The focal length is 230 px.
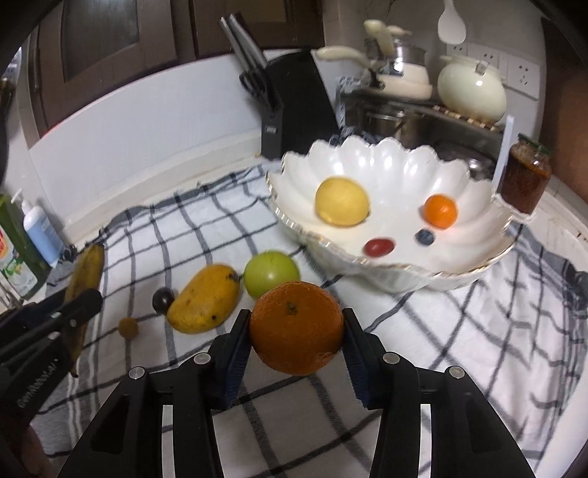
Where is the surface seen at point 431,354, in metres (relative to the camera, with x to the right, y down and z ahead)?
(0.113, 0.093, 0.146)

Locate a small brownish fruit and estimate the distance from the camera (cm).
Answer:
(128, 328), 17.1 cm

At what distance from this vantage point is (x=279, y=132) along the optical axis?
1.327 ft

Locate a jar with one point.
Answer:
(526, 180)

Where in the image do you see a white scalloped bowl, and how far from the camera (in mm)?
[472,206], 236 mm

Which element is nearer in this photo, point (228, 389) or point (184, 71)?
point (228, 389)

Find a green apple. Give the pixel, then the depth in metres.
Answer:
[271, 273], 0.179 metres

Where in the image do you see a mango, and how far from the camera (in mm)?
[205,298], 174 mm

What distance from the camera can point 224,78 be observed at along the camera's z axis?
1.243 ft

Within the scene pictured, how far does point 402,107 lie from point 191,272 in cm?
48.2

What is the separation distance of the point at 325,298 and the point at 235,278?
0.372 ft

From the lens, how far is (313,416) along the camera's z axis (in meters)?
0.125

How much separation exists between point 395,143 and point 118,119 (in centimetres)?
50.7

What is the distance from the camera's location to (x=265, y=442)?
0.365 ft

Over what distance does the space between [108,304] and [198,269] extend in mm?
135

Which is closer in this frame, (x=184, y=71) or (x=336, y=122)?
(x=184, y=71)

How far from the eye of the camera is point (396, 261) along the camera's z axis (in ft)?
0.716

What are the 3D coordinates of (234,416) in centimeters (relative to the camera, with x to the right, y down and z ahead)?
(-4.4, 12.8, 12.7)

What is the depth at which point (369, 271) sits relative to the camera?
157mm

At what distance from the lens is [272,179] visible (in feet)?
0.813

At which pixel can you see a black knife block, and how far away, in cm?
(292,109), 38.0 cm

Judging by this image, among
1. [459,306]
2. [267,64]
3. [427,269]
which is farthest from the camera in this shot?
[267,64]

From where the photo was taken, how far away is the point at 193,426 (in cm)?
4.0
